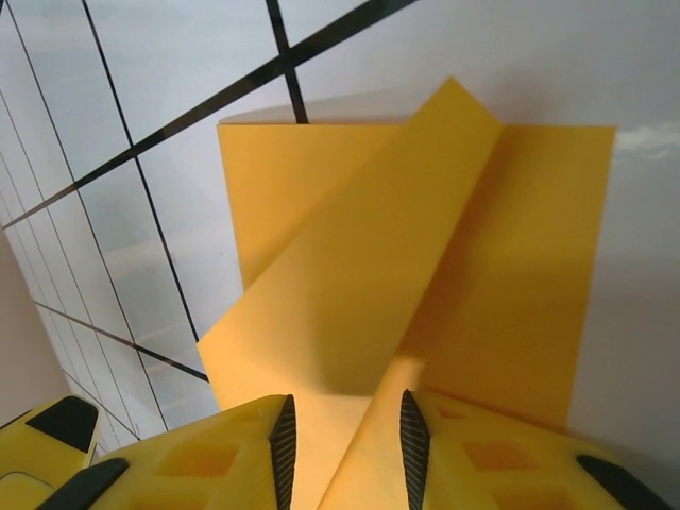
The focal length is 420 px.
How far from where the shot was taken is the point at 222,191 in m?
0.126

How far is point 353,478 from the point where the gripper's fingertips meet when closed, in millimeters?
44

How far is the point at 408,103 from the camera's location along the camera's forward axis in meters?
0.073

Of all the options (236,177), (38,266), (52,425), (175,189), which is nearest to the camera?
(236,177)

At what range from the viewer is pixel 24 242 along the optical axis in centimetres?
44.3

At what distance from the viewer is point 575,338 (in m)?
0.066

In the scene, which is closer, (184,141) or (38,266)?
(184,141)

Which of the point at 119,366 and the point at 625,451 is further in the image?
the point at 119,366

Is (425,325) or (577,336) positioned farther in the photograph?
(425,325)

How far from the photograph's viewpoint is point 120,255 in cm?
21.7

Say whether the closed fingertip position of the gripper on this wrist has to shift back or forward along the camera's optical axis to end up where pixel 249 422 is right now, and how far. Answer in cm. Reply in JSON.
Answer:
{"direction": "back", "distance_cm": 1.7}

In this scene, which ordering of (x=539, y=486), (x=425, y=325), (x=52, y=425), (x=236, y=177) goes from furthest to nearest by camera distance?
(x=52, y=425) → (x=236, y=177) → (x=425, y=325) → (x=539, y=486)

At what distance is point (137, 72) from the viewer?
0.139m

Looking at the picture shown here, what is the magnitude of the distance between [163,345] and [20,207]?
0.284 meters

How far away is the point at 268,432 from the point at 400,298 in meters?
0.035

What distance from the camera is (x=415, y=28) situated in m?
0.068

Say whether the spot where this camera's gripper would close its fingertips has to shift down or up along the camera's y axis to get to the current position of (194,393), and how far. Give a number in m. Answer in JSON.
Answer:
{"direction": "down", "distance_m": 0.032}

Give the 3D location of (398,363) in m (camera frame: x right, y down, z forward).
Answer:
(0.014, 0.024, 0.096)

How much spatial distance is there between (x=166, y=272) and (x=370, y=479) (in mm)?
117

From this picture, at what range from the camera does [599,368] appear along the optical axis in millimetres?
65

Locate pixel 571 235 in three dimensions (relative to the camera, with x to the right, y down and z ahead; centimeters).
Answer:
(3.4, -0.4, 6.1)

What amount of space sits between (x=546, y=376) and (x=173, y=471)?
63 millimetres

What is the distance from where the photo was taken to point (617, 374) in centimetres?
6.3

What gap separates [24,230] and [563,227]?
49.6 cm

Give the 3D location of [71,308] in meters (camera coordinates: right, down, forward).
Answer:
(-0.239, 0.044, 0.372)

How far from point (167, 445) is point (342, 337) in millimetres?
42

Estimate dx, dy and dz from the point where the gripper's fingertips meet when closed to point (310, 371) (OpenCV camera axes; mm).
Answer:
(-9, -6, 12)
